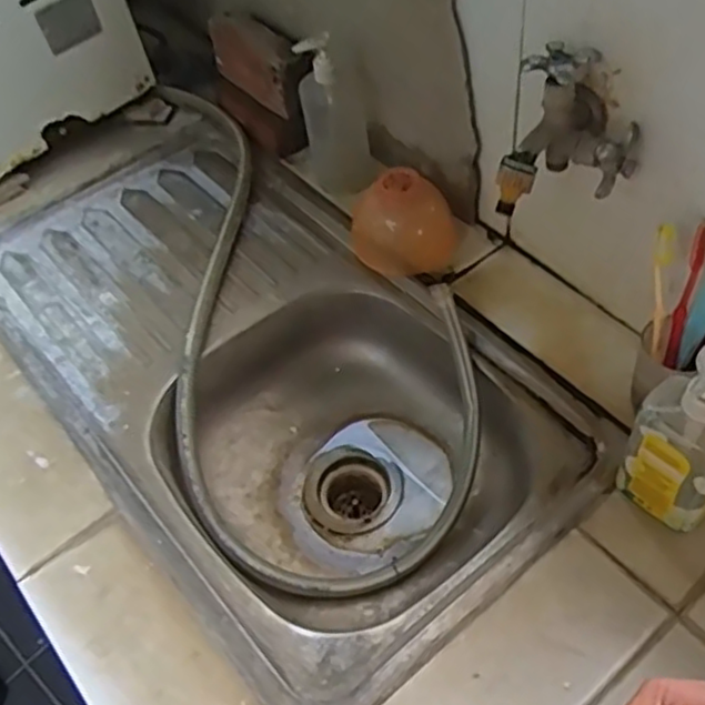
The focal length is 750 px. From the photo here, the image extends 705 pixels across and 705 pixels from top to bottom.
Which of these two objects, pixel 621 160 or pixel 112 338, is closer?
pixel 621 160

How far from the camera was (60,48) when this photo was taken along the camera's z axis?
0.943 metres

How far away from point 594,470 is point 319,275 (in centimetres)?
38.8

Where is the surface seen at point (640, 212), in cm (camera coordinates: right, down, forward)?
(25.6, -12.4, 66.1)

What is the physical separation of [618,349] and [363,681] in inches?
15.95

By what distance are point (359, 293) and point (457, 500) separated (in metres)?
0.261

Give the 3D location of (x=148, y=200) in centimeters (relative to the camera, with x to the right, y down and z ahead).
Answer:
(-25.7, -19.1, 98.5)

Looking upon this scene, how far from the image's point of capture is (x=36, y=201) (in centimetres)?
100.1

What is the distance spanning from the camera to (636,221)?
667 millimetres

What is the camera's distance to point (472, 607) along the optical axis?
60.8 centimetres

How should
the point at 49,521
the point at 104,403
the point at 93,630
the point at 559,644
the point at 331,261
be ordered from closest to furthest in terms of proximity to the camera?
the point at 559,644, the point at 93,630, the point at 49,521, the point at 104,403, the point at 331,261

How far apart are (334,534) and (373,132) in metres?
0.470

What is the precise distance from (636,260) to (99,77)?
2.316 feet

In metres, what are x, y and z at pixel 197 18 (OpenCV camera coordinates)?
(-0.226, -0.489, 1.156)

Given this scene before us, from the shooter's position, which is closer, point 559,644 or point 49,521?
point 559,644

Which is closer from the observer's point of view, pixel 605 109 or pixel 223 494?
pixel 605 109

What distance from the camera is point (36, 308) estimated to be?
87.8cm

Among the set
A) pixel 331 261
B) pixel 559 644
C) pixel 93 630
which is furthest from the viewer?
pixel 331 261

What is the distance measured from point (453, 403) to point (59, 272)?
0.487m

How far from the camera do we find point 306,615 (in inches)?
28.75

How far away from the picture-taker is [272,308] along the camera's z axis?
2.834 ft

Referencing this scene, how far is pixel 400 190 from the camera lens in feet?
2.701

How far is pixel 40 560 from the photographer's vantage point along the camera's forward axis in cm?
68.1
